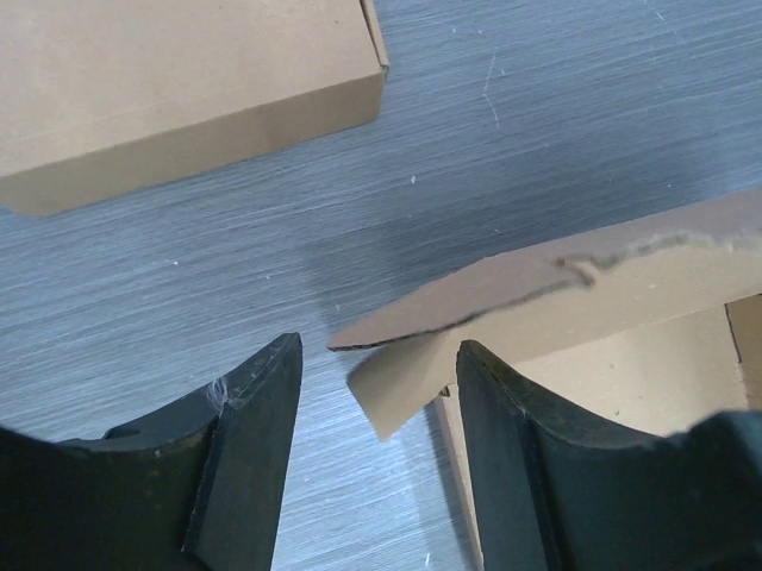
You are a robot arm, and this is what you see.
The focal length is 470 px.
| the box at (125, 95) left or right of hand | Left. |
